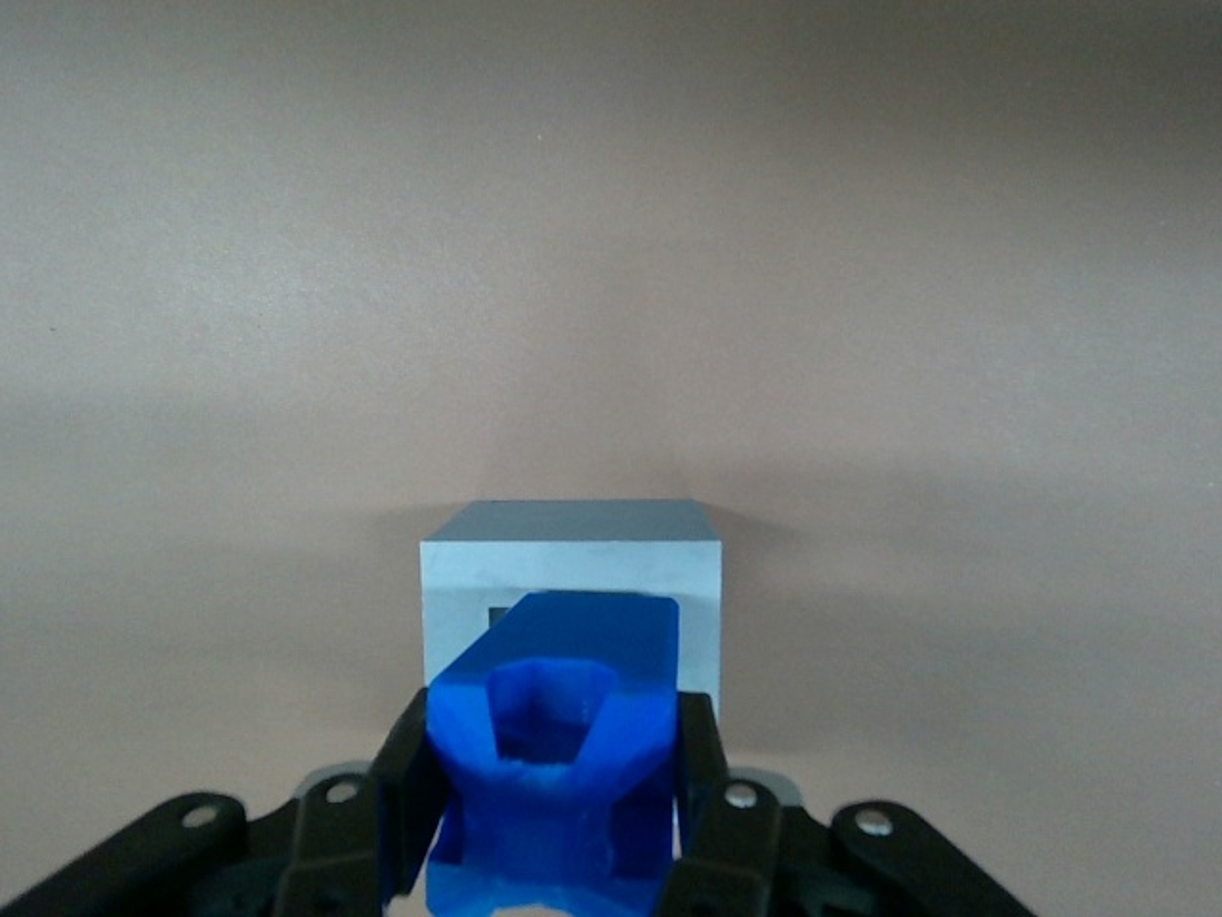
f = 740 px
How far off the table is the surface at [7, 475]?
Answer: Its height is 0.0 inches.
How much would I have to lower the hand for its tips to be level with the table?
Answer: The tips are 5.6 inches up.
